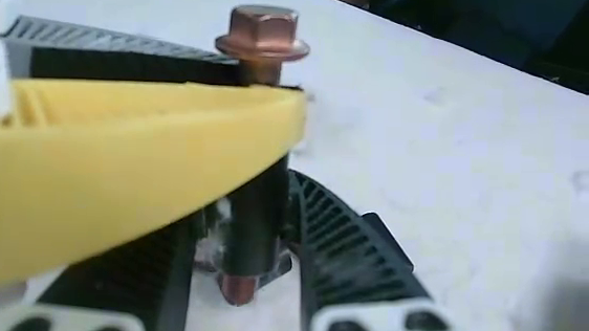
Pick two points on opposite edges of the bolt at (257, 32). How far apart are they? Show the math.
Actual size ≈ 1.8 cm
Edge pixels: (233, 8), (287, 61)
Apparent size = √((287 - 233)² + (61 - 8)²) = 76 px
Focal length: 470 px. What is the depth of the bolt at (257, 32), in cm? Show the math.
Depth = focal length × actual size / apparent size = 470 × 1.8 / 76 = 11.1 cm
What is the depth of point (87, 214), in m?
0.071
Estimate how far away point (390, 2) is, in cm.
84.9
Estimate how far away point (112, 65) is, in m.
0.108
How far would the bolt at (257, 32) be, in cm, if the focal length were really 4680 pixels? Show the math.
Depth = focal length × actual size / apparent size = 4680 × 1.8 / 76 = 110.8 cm
